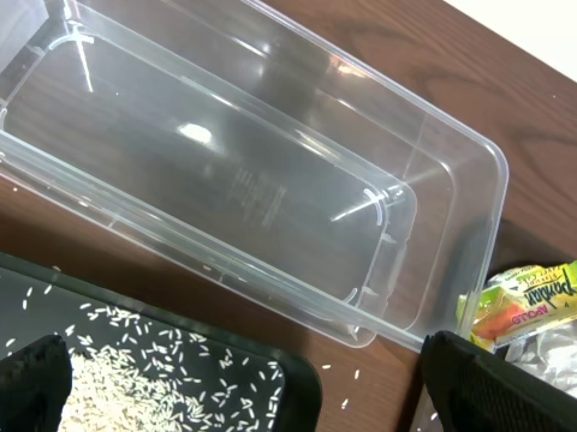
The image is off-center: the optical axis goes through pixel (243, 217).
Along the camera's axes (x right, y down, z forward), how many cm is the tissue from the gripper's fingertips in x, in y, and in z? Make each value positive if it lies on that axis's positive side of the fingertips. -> 25.1, 7.3, 20.2
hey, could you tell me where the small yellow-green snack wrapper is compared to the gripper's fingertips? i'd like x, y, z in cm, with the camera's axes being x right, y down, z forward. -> 24.3, 3.3, 22.5
